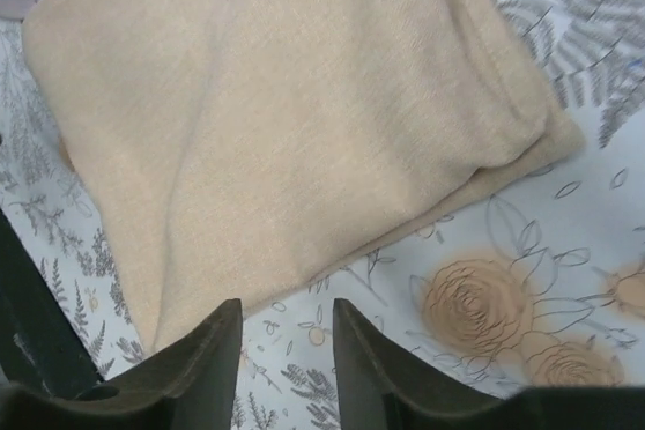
How far does the cloth seen at (x=288, y=118) sit from the gripper fingertips? (in centimeters) about 10.1 centimetres
